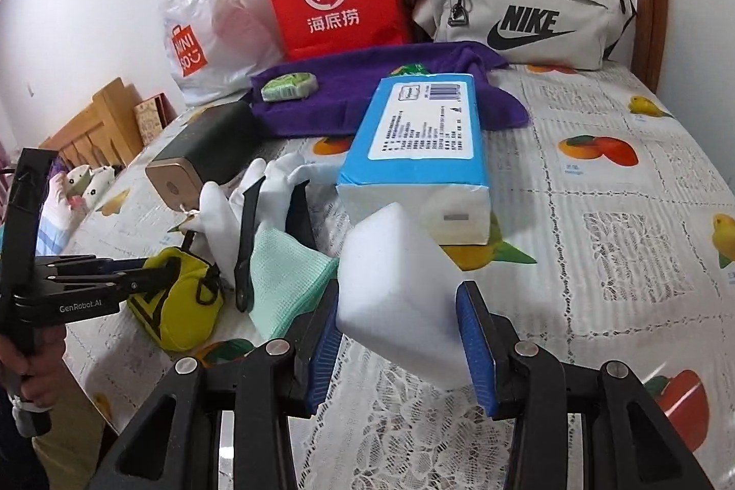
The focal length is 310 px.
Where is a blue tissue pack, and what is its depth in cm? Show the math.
Location: (416, 150)
Endpoints: (346, 159), (484, 159)
Size in pixels = 484 − 346 = 138 px
Actual size ≈ 8.5 cm
Distance from the camera = focal length × actual size / size in pixels = 310 × 8.5 / 138 = 19.1 cm
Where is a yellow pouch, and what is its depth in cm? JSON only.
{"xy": [179, 316], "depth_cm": 15.4}
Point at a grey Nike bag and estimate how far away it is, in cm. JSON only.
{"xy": [536, 15], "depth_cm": 37.3}
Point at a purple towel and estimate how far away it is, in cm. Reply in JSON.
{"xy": [349, 77], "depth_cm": 45.0}
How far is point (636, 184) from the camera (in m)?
0.22
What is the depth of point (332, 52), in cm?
49.6
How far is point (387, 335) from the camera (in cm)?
9.6
